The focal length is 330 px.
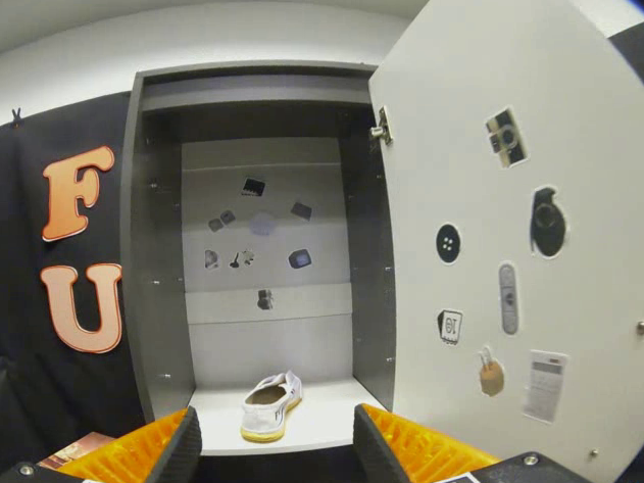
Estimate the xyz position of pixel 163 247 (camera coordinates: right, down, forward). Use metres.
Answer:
(-0.258, 0.008, 0.506)

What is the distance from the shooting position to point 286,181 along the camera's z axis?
2.373ft

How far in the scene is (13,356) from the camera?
2.161ft

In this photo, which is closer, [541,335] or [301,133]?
[541,335]

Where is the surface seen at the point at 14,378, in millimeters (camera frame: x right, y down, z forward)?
(-969, 479, 632)

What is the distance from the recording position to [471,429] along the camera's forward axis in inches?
9.77

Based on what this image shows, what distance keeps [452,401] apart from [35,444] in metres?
1.244

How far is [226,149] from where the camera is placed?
27.90 inches

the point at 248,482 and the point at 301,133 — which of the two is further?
the point at 301,133

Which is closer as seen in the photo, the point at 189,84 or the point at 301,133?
the point at 189,84

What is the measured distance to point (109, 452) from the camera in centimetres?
7.8

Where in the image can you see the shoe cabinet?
(157, 299)

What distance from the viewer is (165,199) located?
533 mm

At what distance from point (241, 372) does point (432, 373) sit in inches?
17.60

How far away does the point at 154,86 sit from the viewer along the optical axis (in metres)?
0.410

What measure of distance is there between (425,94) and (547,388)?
0.338 metres

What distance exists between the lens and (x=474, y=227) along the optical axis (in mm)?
278

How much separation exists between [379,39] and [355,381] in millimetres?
1896
